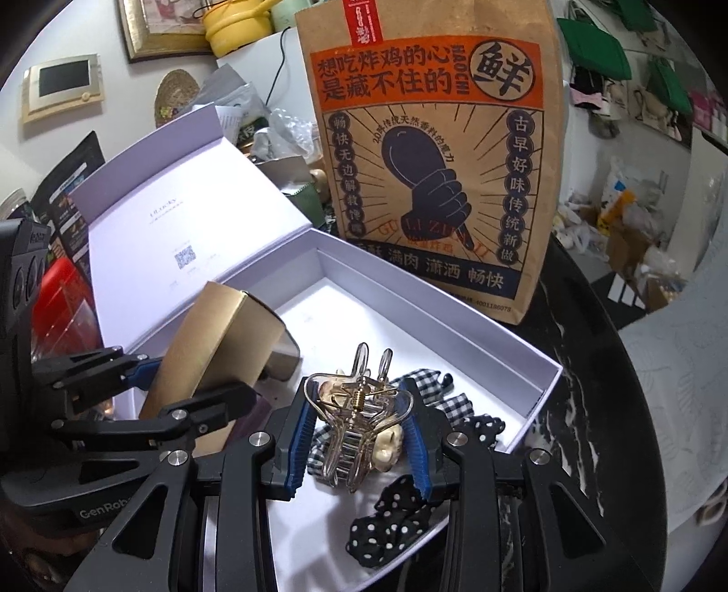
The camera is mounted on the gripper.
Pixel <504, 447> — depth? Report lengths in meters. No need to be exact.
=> 0.13 meters
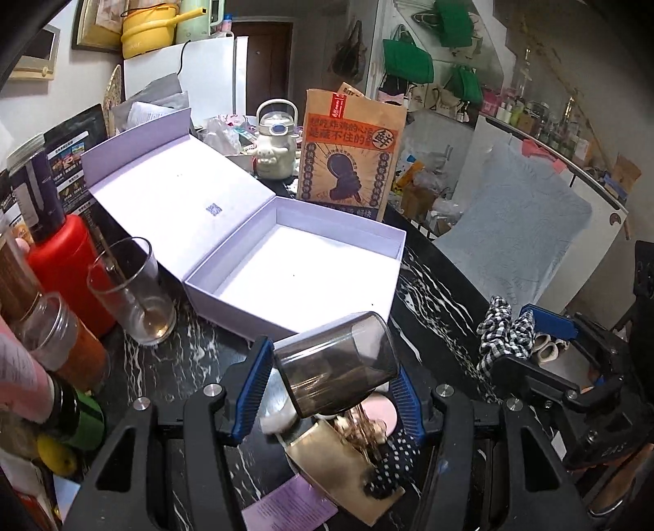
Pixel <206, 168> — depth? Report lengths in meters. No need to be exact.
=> 0.35 meters
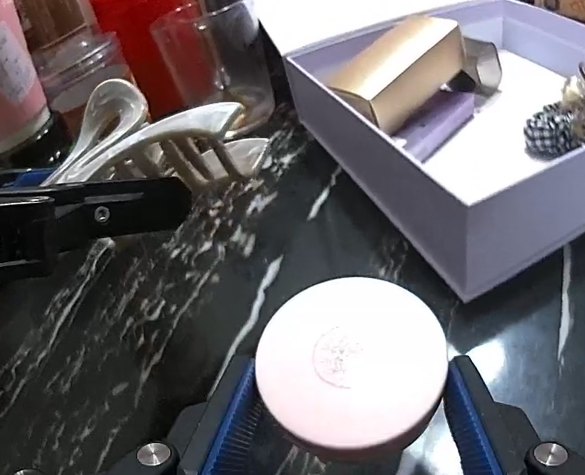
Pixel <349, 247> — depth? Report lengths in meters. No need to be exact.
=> 0.25 meters
